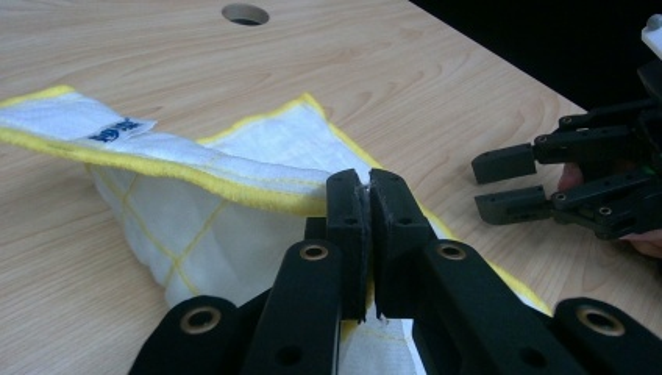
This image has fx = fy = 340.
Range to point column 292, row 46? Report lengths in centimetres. I'd say 33.9 cm.
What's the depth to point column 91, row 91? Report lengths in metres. Depth: 0.243 m.
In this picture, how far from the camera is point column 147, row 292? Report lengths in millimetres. About 165 mm from the camera.
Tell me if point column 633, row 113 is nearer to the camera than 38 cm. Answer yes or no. Yes
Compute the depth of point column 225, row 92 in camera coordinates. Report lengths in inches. Depth: 10.7 in.
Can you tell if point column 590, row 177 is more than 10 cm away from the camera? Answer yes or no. Yes
